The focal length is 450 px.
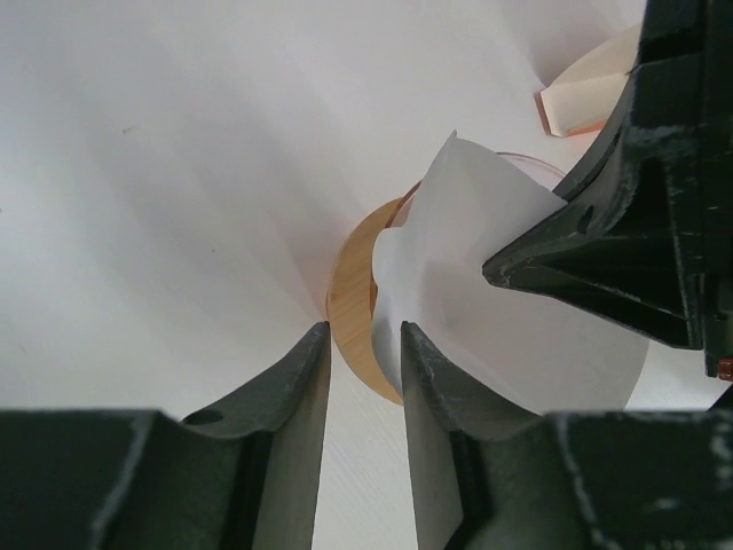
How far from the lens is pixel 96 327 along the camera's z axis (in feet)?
1.069

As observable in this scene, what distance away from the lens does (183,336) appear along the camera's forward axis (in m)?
0.339

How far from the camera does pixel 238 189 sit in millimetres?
359

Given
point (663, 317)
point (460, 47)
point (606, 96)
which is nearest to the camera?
point (663, 317)

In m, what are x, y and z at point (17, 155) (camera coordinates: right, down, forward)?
(-0.257, -0.090, 0.323)

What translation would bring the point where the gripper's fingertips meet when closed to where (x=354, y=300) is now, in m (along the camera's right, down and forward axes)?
(-0.006, -0.006, 0.082)

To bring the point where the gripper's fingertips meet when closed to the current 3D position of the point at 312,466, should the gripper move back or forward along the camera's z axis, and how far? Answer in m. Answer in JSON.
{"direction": "back", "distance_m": 0.051}

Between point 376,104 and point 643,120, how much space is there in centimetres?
33.7

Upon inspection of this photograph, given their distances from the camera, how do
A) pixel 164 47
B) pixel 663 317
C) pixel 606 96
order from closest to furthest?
pixel 663 317 → pixel 164 47 → pixel 606 96

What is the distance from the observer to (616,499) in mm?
30

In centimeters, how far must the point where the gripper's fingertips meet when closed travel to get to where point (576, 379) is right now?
10.0

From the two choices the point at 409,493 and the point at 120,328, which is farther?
the point at 409,493

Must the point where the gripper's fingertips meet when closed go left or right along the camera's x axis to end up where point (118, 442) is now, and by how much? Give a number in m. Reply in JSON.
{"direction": "left", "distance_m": 0.017}

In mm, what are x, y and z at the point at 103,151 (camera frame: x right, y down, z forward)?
(-203, -96, 337)

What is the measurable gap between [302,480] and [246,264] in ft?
0.944

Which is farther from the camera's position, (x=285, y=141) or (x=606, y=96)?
(x=606, y=96)

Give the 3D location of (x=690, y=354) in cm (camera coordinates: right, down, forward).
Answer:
(32.7, 7.8, 45.2)

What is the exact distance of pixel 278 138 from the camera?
370 mm

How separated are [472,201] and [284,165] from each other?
9.51 inches

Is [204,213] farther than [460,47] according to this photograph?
No

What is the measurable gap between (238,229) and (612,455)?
35.0 centimetres

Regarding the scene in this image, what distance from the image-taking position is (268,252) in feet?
1.181

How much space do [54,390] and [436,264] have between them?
29.5cm

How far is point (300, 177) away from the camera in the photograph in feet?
1.219

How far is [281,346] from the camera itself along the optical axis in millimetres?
356

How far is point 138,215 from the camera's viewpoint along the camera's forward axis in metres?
0.339

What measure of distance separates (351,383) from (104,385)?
18.3 centimetres
